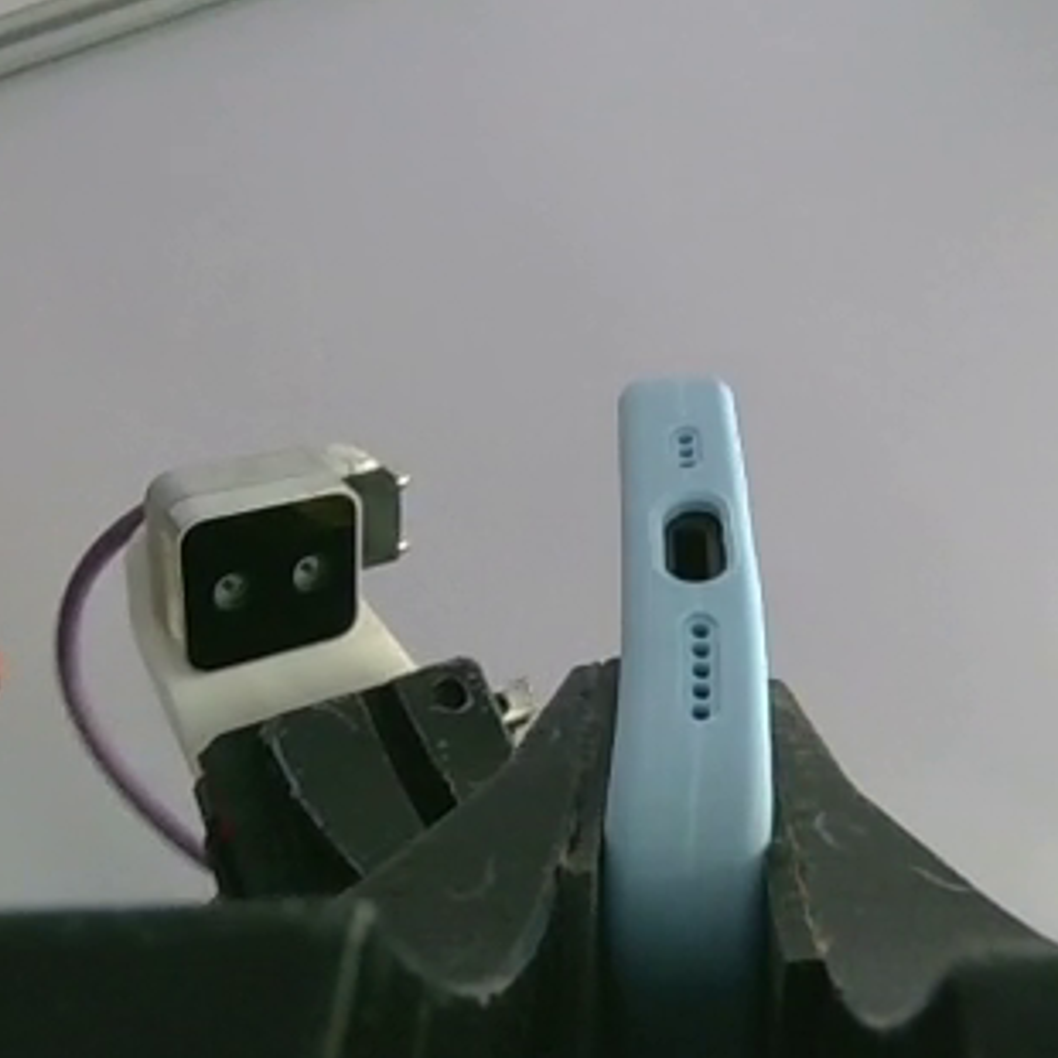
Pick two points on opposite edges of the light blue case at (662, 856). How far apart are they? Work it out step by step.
Real size ≈ 1.1 cm
Endpoints: (605, 857), (765, 856)
Apparent size = √((765 − 605)² + (857 − 856)²) = 160 px
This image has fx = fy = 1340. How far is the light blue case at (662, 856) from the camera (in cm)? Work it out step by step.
Depth = focal length × real size / apparent size = 1340 × 1.1 / 160 = 9.2 cm
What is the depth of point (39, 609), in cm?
85.3
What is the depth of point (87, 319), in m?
0.859
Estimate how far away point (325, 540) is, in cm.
30.0
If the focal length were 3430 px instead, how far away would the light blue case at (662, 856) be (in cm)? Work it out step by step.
Depth = focal length × real size / apparent size = 3430 × 1.1 / 160 = 23.6 cm
